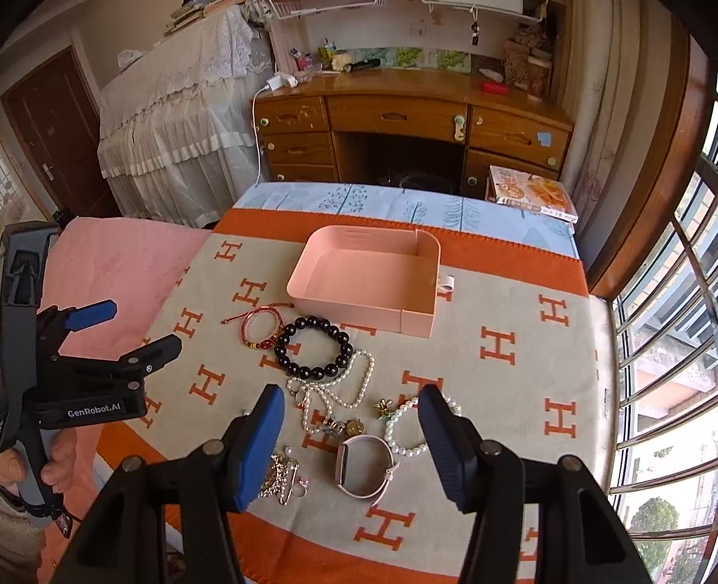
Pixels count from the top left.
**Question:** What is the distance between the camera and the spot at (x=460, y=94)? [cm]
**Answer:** 73.8 centimeters

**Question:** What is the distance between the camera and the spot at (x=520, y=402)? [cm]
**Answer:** 27.6 centimeters

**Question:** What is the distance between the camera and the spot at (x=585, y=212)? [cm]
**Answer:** 77.2 centimeters

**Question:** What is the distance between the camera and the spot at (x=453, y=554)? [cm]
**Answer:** 18.9 centimeters

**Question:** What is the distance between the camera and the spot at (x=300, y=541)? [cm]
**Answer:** 21.2 centimeters

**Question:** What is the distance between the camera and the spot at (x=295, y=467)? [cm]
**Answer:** 26.2 centimeters

